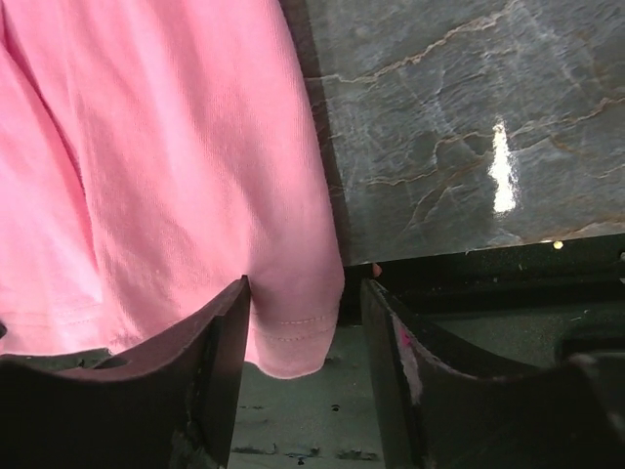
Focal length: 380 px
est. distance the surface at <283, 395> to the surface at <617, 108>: 0.157 metres
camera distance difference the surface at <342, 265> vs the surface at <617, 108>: 0.035 metres
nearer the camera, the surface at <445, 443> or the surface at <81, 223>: The surface at <445, 443>
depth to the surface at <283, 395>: 0.167 metres
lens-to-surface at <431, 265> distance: 0.138 metres
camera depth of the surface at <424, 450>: 0.072 metres
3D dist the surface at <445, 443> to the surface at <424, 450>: 0.011 metres
